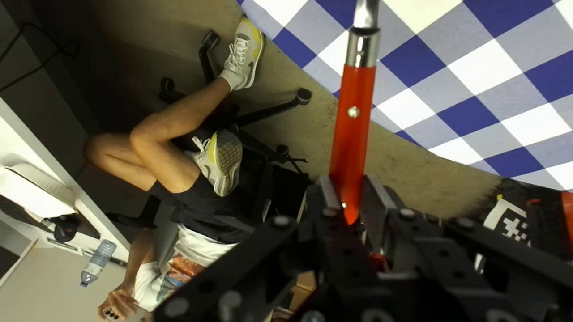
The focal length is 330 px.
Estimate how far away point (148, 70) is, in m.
1.73
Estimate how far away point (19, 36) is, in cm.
169.2
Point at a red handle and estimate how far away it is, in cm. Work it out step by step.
Location: (351, 129)
Edges: (333, 142), (366, 146)
Size in pixels = √((366 - 333)² + (146 - 142)²) = 33 px
Actual size ≈ 1.6 cm
Distance from the camera = focal length × actual size / size in pixels = 330 × 1.6 / 33 = 16.0 cm
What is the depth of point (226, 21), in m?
1.31
